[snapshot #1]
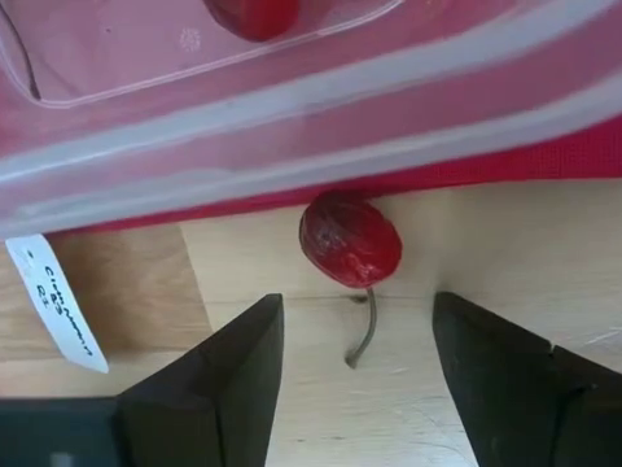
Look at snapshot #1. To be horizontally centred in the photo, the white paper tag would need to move right.
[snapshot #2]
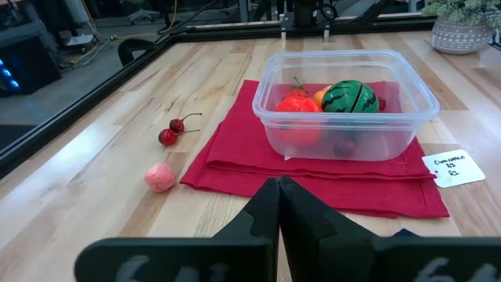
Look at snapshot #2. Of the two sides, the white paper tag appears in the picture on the right.
